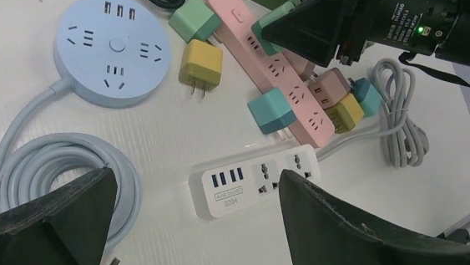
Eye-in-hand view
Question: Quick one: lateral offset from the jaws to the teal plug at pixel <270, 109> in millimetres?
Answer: right 76mm

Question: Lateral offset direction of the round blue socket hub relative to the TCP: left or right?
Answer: left

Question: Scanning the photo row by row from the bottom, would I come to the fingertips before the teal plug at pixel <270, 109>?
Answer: yes

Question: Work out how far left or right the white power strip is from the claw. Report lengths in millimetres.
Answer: right 27mm

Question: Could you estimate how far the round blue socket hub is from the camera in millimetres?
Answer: 308mm

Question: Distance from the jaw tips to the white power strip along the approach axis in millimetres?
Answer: 89mm

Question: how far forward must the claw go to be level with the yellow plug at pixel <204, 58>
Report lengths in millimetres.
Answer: 209mm

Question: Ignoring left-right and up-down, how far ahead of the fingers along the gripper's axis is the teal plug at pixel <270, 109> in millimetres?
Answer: 179mm

